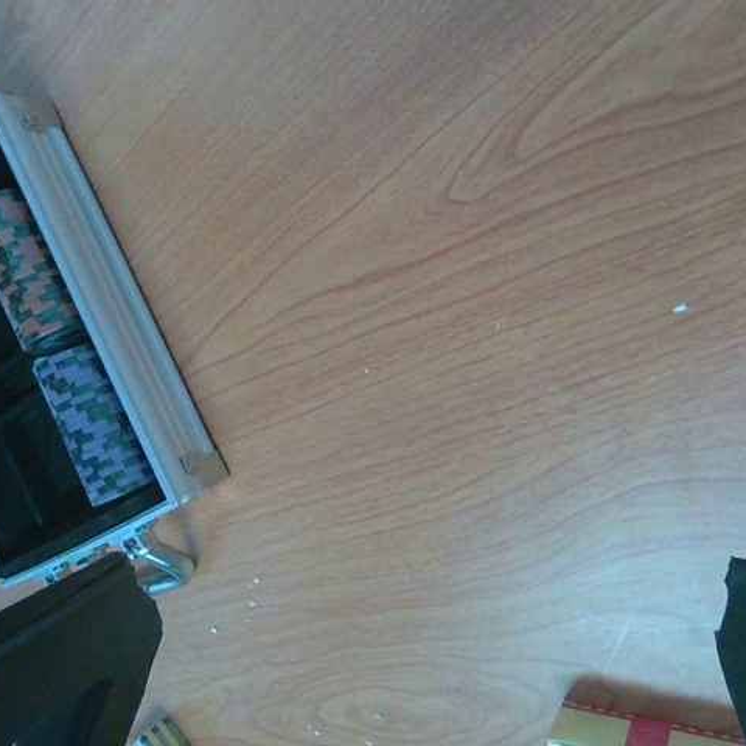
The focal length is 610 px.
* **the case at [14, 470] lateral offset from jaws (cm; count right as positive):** -25
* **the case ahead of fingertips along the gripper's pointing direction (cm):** 22
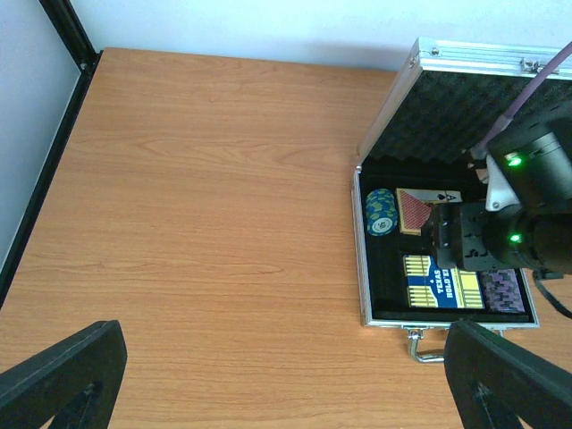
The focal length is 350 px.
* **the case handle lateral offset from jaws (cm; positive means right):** 15
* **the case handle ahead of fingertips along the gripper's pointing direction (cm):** 24
